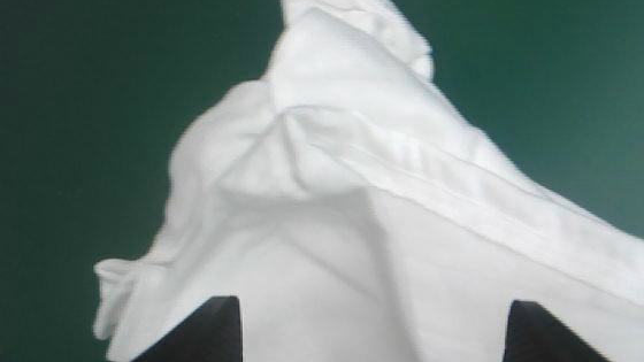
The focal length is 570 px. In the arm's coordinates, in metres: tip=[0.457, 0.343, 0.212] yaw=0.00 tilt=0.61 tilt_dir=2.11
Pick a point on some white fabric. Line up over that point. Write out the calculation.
White fabric: pixel (374, 233)
Going straight down, the gripper lands at: (468, 311)
Gap right in the image ≈ -0.040 m
Gap up in the image ≈ 0.032 m
Image right, in the arm's axes = (cos(yaw), sin(yaw)) = (cos(0.00), sin(0.00)) = (1.000, 0.000)
Image up, in the arm's axes = (-sin(yaw), cos(yaw)) = (0.000, 1.000)
Move = gap right × image right + gap up × image up = -0.040 × (1.000, 0.000) + 0.032 × (0.000, 1.000) = (-0.040, 0.032) m
Target = tip + move = (0.457, 0.343) + (-0.040, 0.032) = (0.417, 0.375) m
Distance to move = √((-0.040)² + 0.032²) = 0.051 m
Already lined up (within 0.02 m)? 0.051 ≥ 0.02, so no
